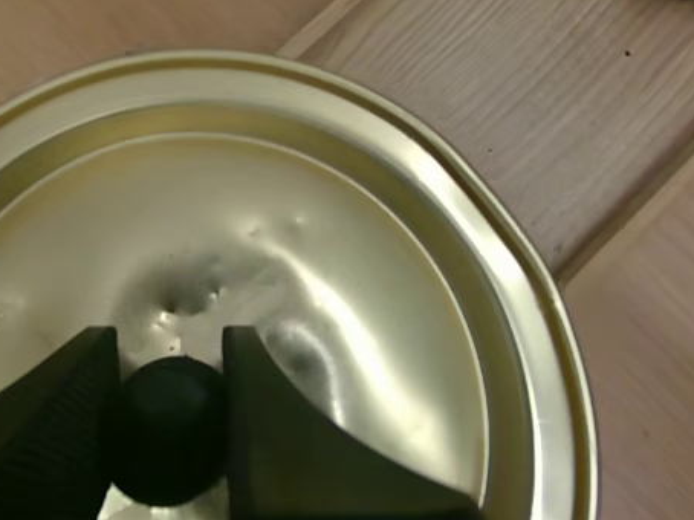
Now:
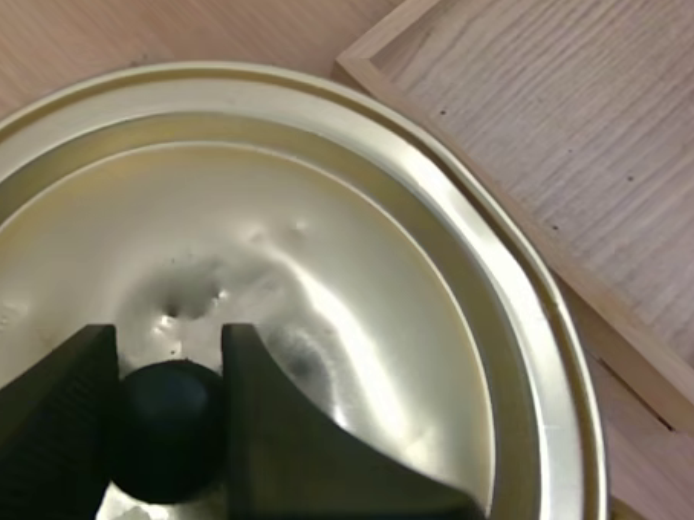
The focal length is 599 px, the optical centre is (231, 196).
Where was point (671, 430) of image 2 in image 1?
hidden
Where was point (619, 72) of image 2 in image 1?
[487, 66]
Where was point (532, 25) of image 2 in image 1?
[422, 27]
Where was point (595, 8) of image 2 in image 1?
[471, 13]
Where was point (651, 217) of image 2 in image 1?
[505, 179]
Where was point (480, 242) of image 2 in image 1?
moved
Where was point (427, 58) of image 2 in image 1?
[339, 57]
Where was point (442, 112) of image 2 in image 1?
hidden
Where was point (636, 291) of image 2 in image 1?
hidden
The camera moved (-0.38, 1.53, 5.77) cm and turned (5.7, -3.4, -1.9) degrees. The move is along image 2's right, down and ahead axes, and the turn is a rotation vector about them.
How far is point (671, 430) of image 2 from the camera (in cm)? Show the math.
Same point in image 1: hidden, so can't triangulate
Estimated depth ≈ 19.0 cm
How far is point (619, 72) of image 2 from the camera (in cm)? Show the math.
Same point in image 1: (487, 66)
Lens distortion: small
Corrected for the turn = (487, 66) rotated by (-5.7, 3.4, 1.9) degrees = (529, 134)
Parallax in x = 529 - 619 = -90 px
Pixels from centre = 529 - 231 = 298 px
Depth = (focal length · move right - pixels from centre · move ahead) / parallax = (599 · (-0.38) - 298 · 5.77) / (-90) = (-227.62 - 1719.46) / (-90) = -1947.08 / (-90) = 21.6 cm
